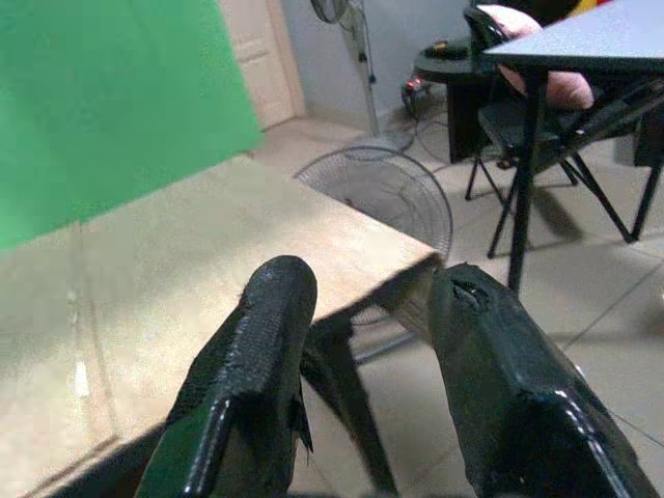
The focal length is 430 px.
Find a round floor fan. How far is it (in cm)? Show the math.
Position in the image: (411, 202)
Opposite edges: (326, 154), (451, 220)
Apparent span = sqrt((451 - 326)^2 + (220 - 154)^2) = 141 px
Physical span: about 32.6 cm
Distance from the camera = focal length * physical span / apparent span = 430 * 32.6 / 141 = 99.4 cm
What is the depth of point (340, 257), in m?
0.31
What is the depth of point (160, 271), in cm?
35.8
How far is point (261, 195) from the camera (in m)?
0.43
